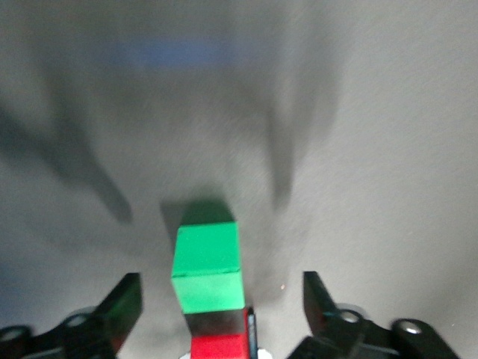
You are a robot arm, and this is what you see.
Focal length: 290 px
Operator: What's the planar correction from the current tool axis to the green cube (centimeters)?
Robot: 0.6 cm to the left, 2.0 cm up
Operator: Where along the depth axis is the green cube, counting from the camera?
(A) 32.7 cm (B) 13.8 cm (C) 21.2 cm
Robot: B
